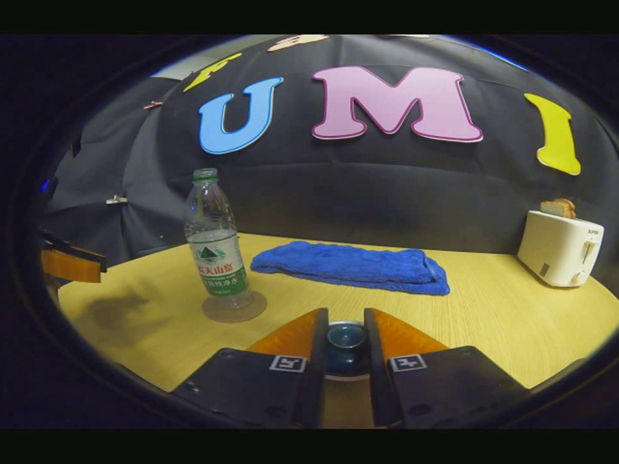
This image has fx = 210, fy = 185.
[request] Is pixel 285,191 nearer to the point the photo was taken from than pixel 359,251? Reply YES or NO.
[reply] NO
[request] If I'm looking through this camera, how far away is the lid located at 345,336? A rough figure will do. Tell me briefly.
[reply] That's 4 in.
[request] I want to know how far pixel 334,370 is from the camera. A rough figure will do. Tell me briefly.
[reply] That's 4 in.
[request] In this picture, how far from the camera is pixel 400,192? A rough figure will do. Tell me briefly.
[reply] That's 16 in.
